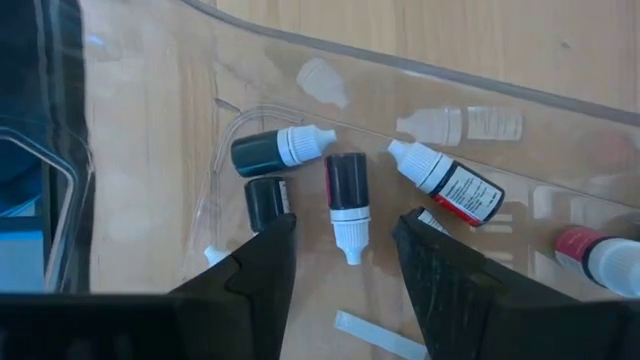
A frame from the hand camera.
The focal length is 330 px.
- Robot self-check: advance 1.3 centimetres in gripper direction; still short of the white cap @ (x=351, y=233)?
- Yes
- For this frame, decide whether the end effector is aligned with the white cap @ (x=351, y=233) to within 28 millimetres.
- Yes
